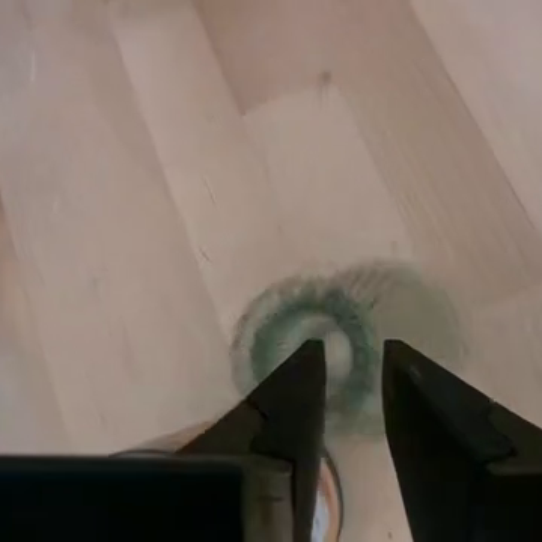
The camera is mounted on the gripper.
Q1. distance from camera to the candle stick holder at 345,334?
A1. Somewhere near 0.213m.

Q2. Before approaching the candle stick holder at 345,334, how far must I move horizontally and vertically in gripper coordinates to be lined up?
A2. Move 0.007m right and 0.041m down.

